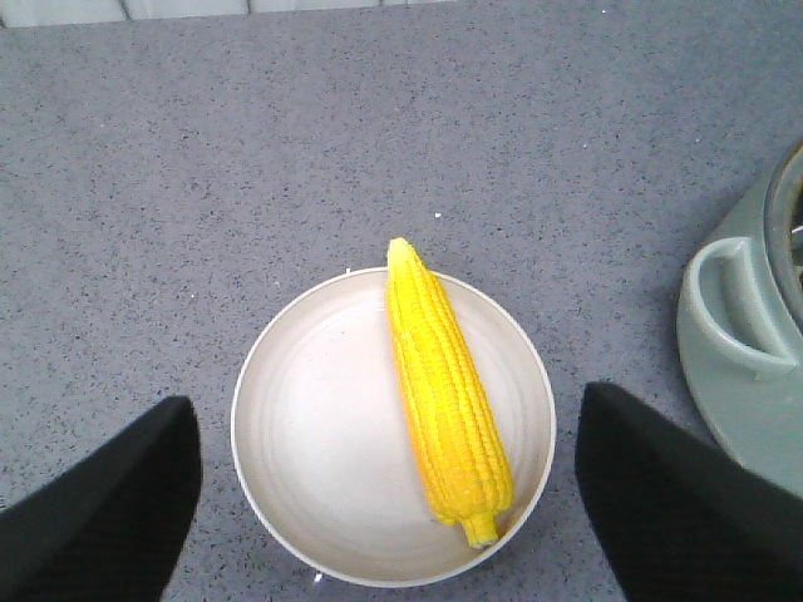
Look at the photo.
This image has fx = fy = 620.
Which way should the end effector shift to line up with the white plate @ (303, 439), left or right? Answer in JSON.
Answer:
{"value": "left"}
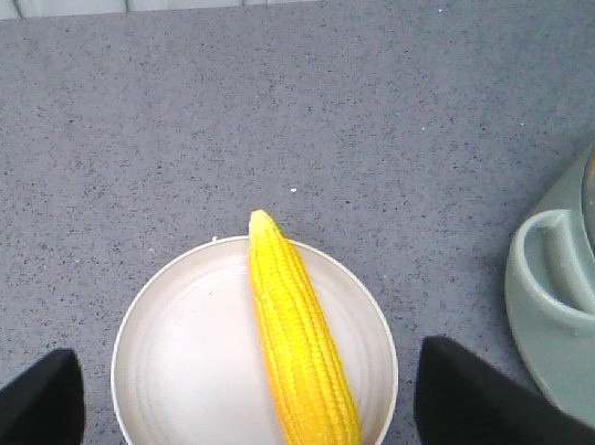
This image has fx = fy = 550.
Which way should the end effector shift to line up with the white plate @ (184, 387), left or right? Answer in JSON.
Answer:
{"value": "left"}
